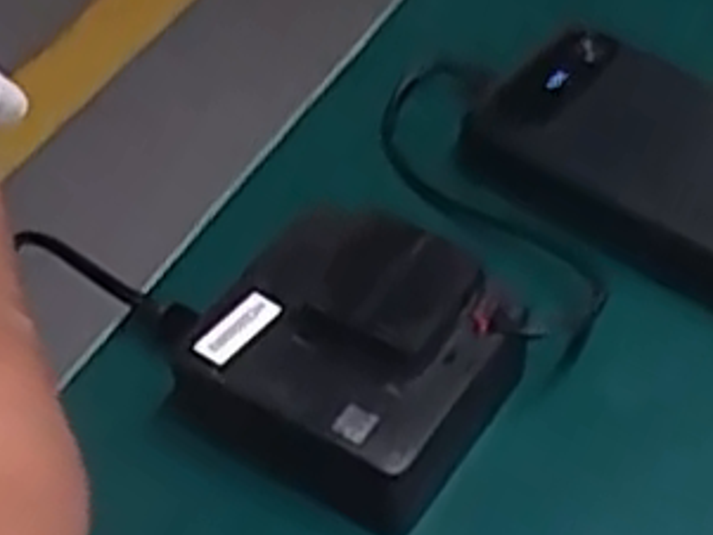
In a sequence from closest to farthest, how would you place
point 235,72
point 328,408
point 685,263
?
point 328,408 < point 685,263 < point 235,72

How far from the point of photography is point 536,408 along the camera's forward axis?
16.20 inches

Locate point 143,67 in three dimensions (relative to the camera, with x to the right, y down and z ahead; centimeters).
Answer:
(-28.6, -27.0, 195.5)

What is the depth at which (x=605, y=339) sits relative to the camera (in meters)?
0.42

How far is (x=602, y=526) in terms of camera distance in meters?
0.39

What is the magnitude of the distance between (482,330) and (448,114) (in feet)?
0.38

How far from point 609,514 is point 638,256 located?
3.60 inches

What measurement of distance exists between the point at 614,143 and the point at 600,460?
116 millimetres

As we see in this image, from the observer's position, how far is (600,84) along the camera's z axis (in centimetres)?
48.0

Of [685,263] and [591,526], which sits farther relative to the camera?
[685,263]

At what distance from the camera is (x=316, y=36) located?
1883mm

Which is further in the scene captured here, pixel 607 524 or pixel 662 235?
pixel 662 235

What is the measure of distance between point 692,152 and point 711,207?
25 millimetres

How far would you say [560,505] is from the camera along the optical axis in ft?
1.29

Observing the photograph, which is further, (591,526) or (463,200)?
(463,200)

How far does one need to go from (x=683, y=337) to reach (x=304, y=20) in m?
1.49

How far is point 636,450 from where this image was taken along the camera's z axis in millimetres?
402

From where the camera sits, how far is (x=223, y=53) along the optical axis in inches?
75.93

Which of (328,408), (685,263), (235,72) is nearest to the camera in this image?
(328,408)

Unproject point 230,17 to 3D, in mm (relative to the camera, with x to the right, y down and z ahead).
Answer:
(-164, -328, 1898)

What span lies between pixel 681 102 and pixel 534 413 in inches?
4.95

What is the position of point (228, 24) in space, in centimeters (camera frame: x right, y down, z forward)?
(-16.8, -32.0, 190.2)

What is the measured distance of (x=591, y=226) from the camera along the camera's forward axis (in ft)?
1.48
